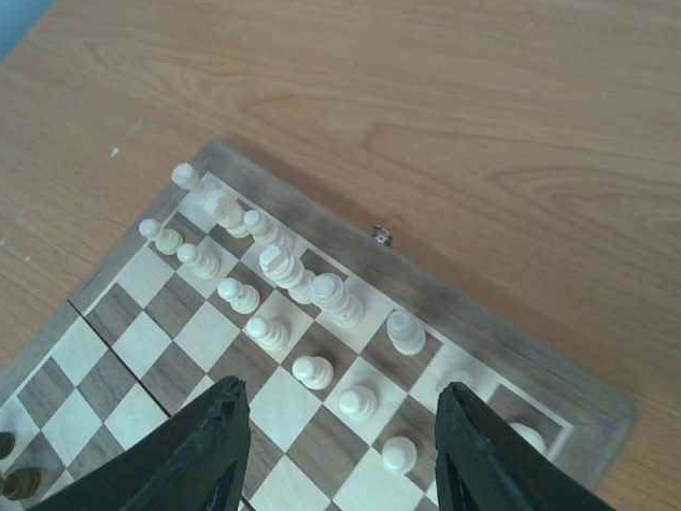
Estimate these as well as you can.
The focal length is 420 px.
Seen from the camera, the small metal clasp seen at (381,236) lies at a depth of 24.5 cm.
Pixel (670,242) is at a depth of 22.0 cm.
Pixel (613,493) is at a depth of 18.9 cm.
